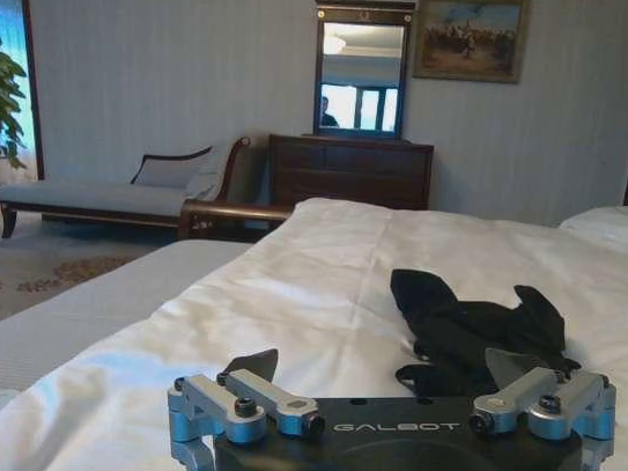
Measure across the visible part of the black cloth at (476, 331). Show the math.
Real size ~ 19.6 cm
Edge pixels: (413, 333), (563, 329)
Size in the image = sqrt((563 - 413)**2 + (333 - 329)**2) = 150 px
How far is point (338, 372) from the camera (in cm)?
46.7
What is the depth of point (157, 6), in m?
3.526
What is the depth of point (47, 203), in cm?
322.2
